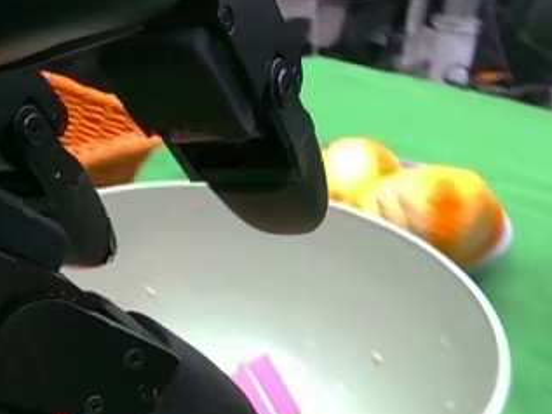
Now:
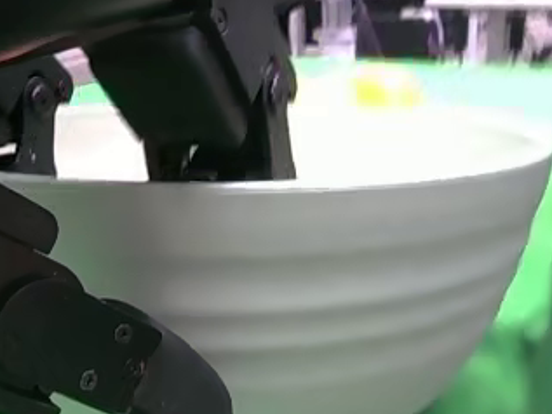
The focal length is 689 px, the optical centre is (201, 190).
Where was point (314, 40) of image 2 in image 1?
[434, 27]
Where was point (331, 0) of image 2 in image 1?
out of view
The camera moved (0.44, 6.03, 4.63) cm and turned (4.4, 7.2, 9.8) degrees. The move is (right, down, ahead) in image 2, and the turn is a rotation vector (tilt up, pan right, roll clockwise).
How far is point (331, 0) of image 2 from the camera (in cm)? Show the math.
Same point in image 1: out of view, so can't triangulate
Depth: about 284.7 cm
